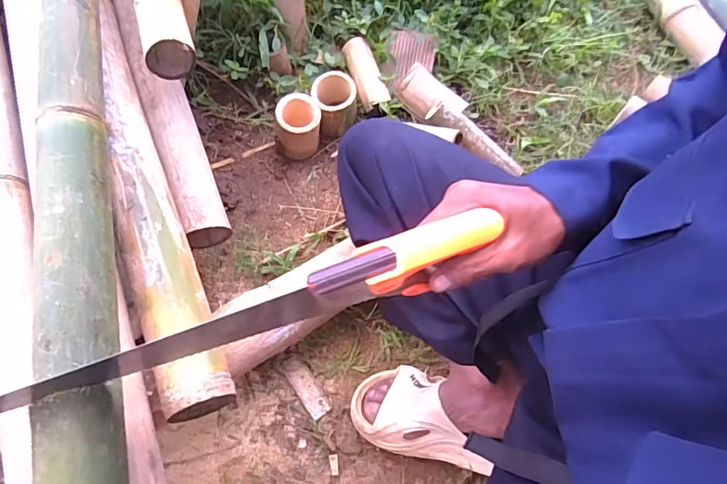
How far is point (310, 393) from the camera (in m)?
0.691
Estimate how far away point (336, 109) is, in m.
0.827
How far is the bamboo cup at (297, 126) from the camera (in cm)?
84.1
